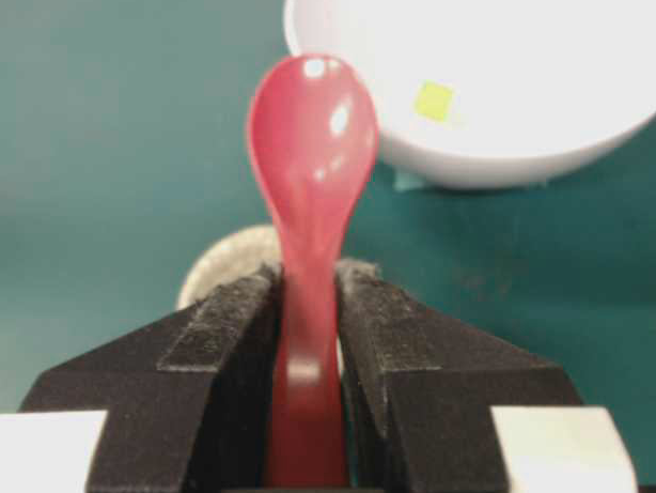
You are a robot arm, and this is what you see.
How far does pixel (247, 110) lie from the point of view of this shot? Answer: 0.341 m.
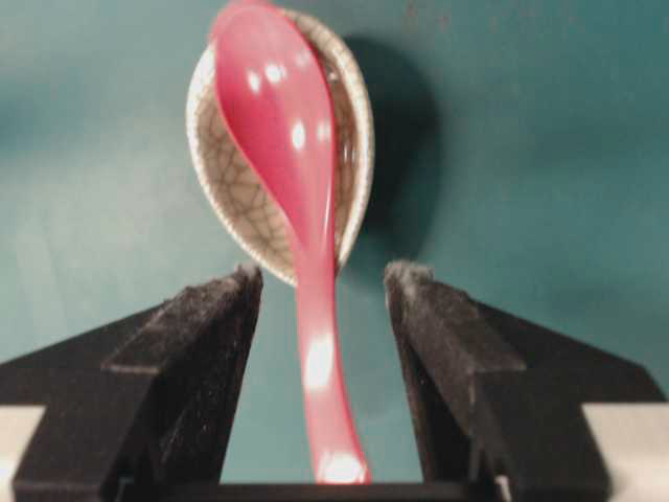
How far does pixel (314, 118) lie from the point of view of this shot? Answer: 0.213 m.
